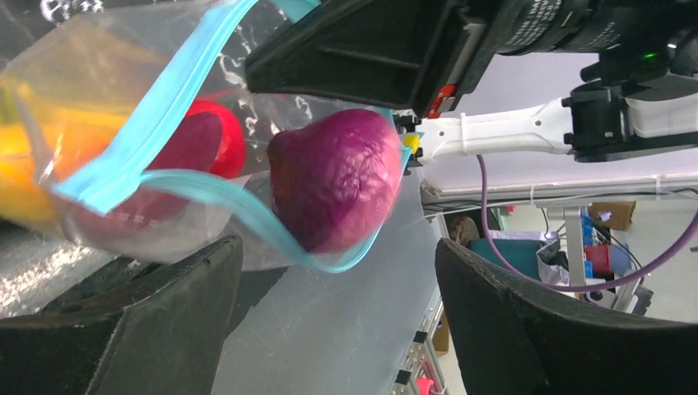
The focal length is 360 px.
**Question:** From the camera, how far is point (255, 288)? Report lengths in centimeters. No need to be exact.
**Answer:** 45

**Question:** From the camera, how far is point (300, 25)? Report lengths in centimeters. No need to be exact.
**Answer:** 15

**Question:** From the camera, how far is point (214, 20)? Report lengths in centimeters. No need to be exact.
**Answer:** 12

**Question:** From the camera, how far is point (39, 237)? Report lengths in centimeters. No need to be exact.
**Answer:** 28

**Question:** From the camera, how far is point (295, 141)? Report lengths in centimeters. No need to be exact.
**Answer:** 17

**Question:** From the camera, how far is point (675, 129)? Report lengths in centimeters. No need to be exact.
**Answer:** 36

